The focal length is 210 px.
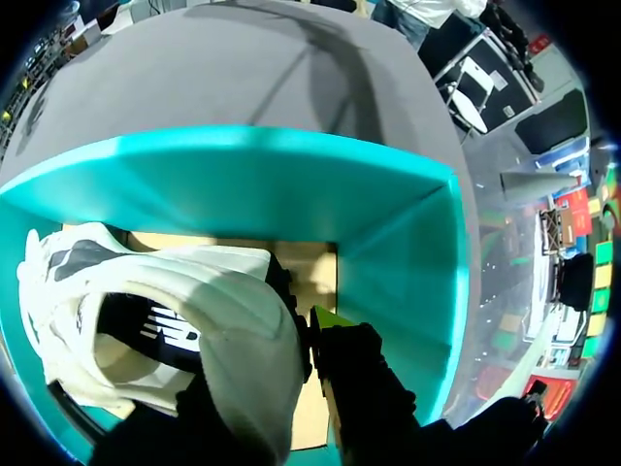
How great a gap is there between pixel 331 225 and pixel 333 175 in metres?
0.068

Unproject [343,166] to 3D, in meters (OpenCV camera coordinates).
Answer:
(0.013, -0.021, 0.062)

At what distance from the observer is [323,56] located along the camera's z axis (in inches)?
9.63

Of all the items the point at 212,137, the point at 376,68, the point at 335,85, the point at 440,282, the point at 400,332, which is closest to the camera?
the point at 212,137

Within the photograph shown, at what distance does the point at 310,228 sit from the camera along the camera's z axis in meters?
0.141

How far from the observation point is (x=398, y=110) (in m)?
0.255

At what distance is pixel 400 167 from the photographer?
6.1 cm

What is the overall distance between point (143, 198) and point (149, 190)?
14mm

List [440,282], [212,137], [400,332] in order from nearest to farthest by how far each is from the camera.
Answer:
[212,137] < [440,282] < [400,332]

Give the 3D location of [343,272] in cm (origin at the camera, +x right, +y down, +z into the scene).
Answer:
(3.5, 3.5, 17.6)

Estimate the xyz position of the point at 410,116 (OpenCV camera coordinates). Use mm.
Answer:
(174, -188, 260)

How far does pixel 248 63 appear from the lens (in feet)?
0.704

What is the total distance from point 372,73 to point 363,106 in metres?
0.105

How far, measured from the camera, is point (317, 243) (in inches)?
7.50

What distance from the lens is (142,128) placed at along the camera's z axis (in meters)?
0.172

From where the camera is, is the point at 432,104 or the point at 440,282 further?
the point at 432,104

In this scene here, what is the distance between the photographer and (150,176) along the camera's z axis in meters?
0.060

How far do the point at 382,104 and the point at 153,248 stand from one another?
346mm

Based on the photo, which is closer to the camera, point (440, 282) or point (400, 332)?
point (440, 282)

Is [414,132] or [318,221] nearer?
[318,221]

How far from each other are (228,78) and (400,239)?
0.279 metres

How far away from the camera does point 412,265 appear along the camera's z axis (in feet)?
0.293

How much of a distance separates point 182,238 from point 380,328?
0.577 feet
